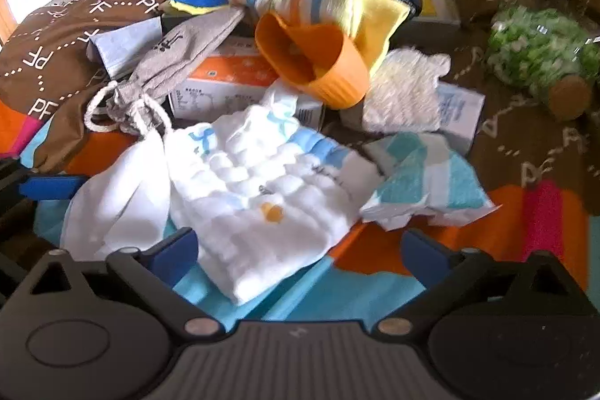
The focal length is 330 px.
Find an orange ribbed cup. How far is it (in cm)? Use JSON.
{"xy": [326, 52], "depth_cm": 21.8}
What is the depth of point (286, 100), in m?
0.22
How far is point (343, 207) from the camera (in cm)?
18.7
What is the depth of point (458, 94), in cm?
23.6
